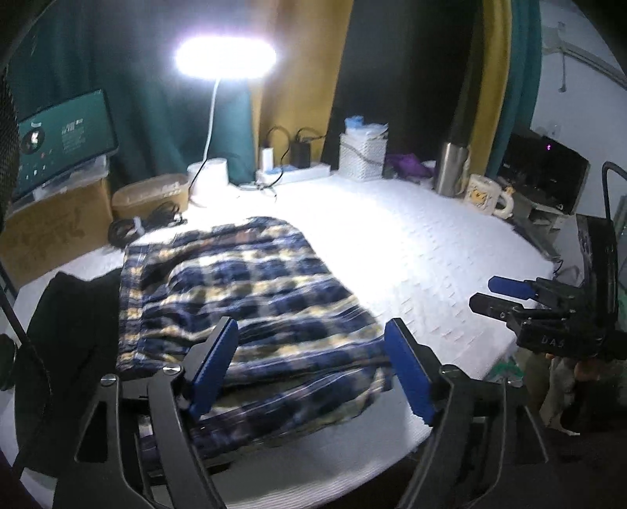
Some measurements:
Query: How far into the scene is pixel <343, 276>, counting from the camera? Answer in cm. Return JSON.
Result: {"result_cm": 32.0}
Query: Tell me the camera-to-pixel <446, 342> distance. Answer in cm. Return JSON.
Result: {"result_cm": 24.2}
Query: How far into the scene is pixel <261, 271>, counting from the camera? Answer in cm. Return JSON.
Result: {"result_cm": 25.4}
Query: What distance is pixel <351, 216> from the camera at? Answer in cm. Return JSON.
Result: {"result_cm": 44.9}
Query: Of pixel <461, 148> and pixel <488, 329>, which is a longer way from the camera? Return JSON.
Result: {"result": "pixel <461, 148>"}
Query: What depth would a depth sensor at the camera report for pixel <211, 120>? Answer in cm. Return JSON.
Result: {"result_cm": 37.6}
